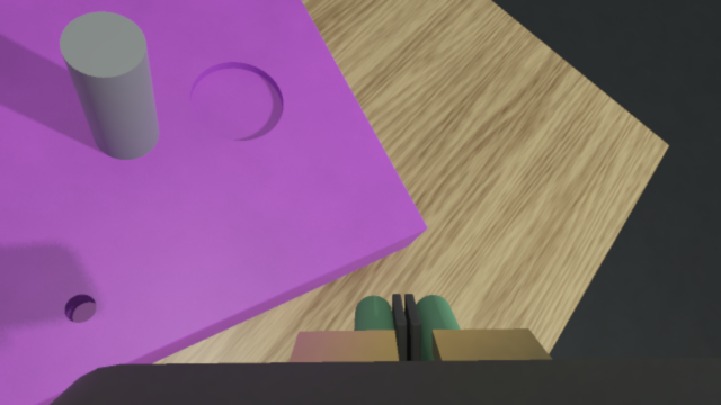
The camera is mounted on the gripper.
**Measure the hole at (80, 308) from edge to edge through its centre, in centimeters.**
1.2

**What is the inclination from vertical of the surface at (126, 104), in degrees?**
0

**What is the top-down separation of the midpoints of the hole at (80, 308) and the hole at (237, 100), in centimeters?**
12.2

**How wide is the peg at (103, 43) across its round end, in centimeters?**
2.9

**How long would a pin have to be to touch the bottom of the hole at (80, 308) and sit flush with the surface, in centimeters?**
1.6

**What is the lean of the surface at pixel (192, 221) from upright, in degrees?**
90

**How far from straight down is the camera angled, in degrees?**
27

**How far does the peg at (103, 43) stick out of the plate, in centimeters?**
6.6

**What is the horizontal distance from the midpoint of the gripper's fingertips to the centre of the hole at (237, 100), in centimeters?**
14.1

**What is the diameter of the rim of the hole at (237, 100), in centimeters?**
4.7

